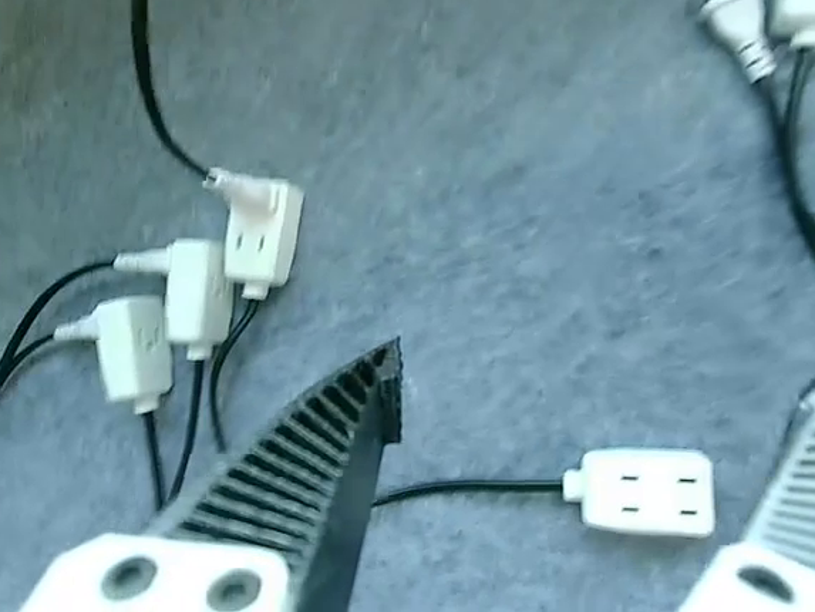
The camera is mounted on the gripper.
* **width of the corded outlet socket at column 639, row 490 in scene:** 0.03 m
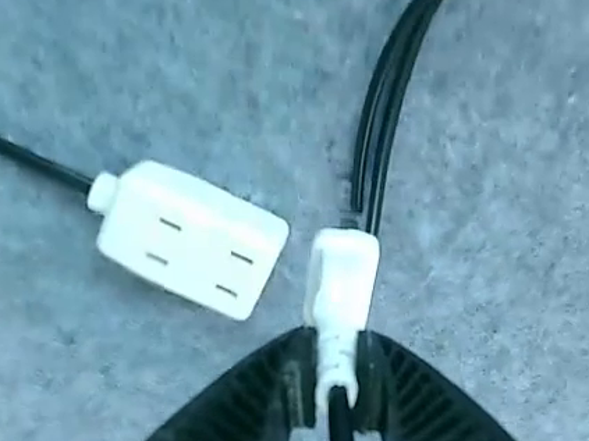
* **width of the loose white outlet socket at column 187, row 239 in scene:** 0.03 m
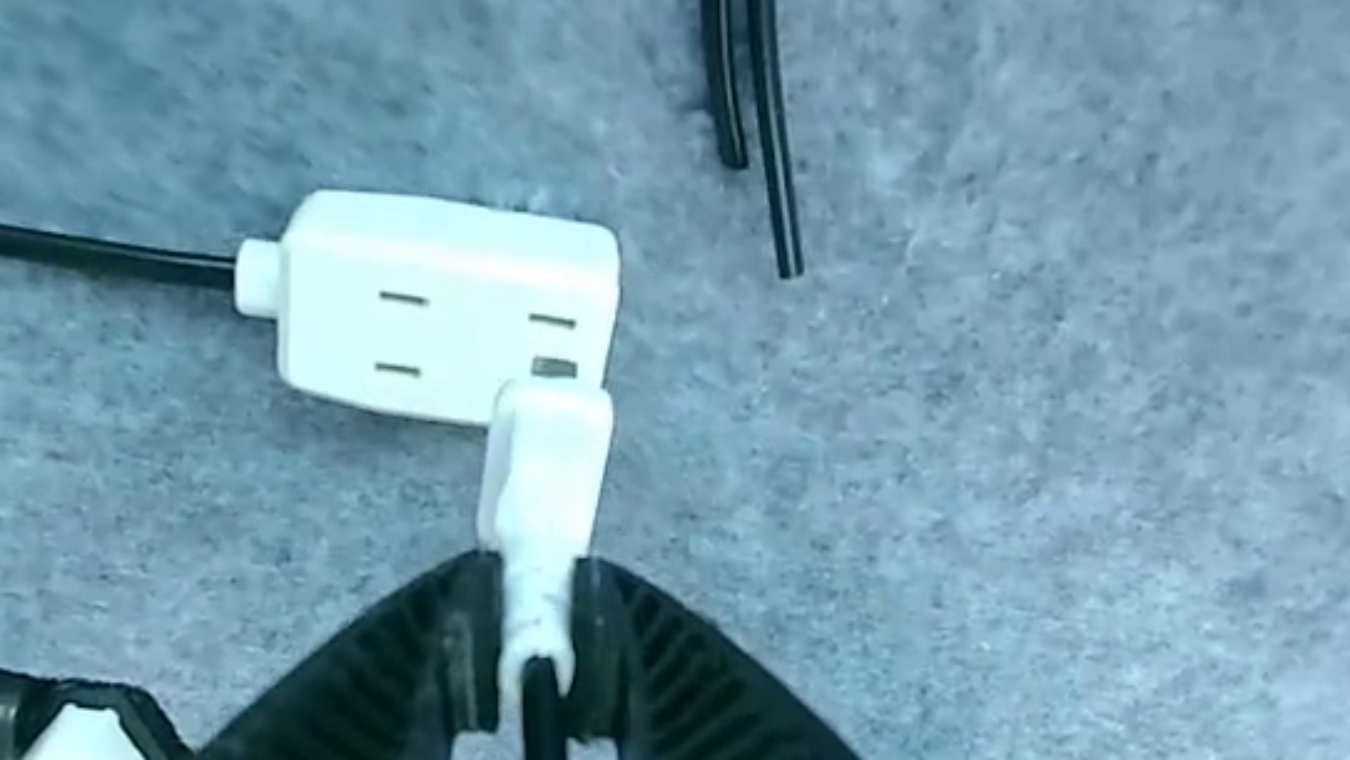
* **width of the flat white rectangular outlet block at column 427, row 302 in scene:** 0.03 m
